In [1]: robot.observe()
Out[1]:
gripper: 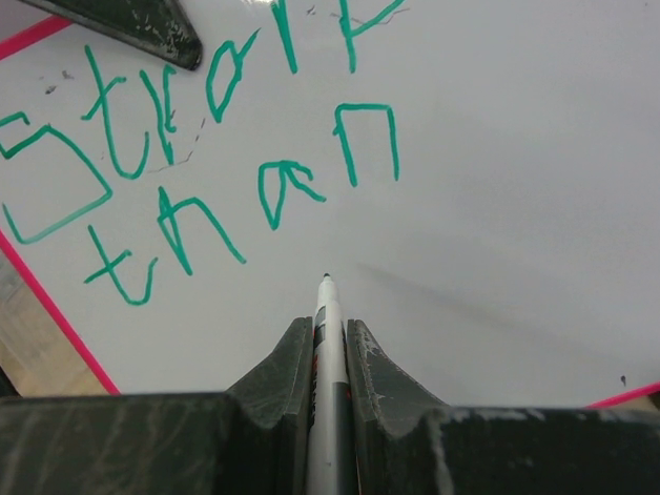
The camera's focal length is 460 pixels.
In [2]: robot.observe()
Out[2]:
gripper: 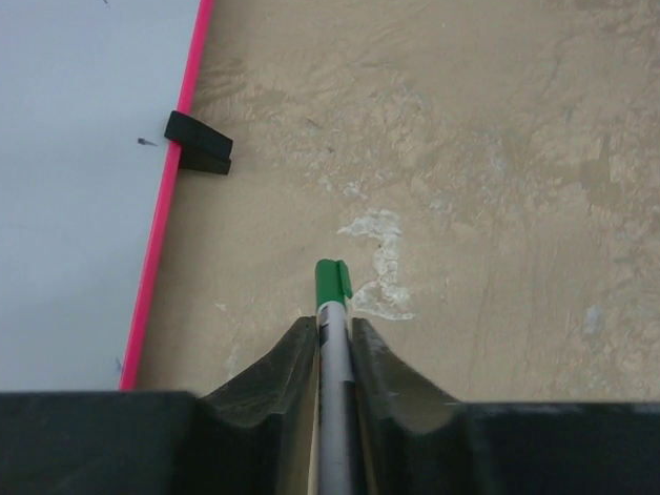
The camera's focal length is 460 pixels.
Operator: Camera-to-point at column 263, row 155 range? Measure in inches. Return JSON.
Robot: {"estimate_in": 9.6}
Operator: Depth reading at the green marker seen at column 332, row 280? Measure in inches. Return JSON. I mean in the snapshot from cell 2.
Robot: {"estimate_in": 6.8}
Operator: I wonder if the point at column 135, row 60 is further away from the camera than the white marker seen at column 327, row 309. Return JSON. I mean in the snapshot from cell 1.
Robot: {"estimate": true}
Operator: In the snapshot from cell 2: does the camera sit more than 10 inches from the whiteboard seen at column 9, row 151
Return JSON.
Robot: {"estimate": false}
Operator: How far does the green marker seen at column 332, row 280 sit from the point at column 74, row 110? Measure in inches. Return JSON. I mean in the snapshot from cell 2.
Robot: {"estimate_in": 4.9}
